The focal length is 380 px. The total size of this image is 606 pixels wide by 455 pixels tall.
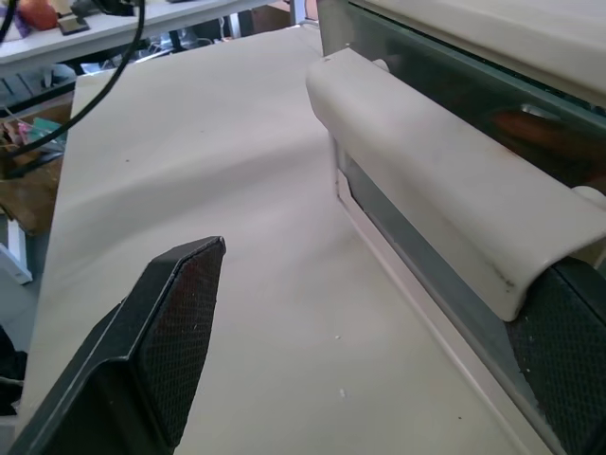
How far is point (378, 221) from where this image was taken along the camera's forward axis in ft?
0.90

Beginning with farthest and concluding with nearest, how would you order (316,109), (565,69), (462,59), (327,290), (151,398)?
(327,290), (316,109), (462,59), (565,69), (151,398)

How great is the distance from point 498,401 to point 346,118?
16.8cm

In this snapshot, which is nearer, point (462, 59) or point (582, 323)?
point (582, 323)

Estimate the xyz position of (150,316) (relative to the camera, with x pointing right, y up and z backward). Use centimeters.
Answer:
(-2.5, -1.5, -6.3)

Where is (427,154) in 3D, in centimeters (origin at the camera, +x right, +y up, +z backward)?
(4.0, 2.2, -11.4)

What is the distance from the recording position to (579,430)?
2.57 inches

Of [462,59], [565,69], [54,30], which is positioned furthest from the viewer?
[54,30]

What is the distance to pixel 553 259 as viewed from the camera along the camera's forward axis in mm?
75

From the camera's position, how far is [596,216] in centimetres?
7.8

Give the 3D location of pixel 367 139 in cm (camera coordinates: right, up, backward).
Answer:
(2.6, 3.2, -13.8)

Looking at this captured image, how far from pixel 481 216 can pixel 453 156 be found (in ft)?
0.08

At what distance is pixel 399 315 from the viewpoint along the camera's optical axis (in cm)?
24.8

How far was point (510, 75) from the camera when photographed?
0.371 ft

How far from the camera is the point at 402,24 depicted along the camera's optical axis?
0.507 feet

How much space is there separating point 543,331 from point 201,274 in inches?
2.83

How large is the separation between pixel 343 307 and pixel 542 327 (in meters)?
0.19

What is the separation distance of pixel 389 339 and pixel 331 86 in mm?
158

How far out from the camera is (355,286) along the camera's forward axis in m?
0.27

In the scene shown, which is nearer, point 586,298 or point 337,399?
point 586,298

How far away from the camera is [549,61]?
0.10m

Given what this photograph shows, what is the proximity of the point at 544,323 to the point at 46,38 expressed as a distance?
1.17 m

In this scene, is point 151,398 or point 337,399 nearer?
point 151,398
